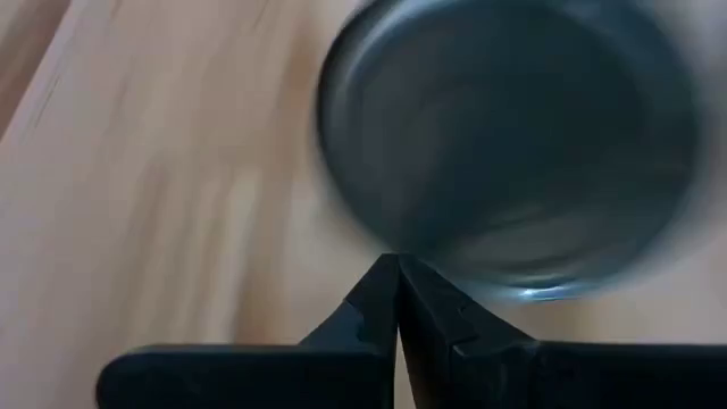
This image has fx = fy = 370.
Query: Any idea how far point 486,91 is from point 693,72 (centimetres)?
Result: Roughly 10.0 centimetres in a straight line.
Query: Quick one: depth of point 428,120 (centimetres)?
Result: It's 14.5 centimetres away.
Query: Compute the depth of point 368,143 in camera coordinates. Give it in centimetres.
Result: Roughly 14.0 centimetres.
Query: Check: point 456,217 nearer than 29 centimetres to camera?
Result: yes
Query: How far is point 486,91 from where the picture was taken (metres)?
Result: 0.150 metres, roughly.
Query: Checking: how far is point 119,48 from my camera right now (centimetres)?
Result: It's about 14.0 centimetres away.
